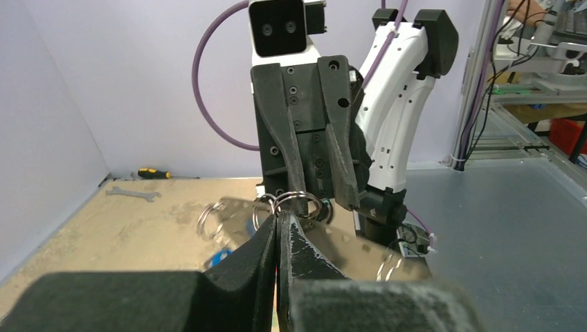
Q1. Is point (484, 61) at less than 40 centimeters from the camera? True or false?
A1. false

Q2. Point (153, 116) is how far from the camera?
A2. 81.7 centimeters

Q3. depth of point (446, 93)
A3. 72.5 centimeters

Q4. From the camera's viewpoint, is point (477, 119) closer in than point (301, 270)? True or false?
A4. false

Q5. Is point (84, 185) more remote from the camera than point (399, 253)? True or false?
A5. true

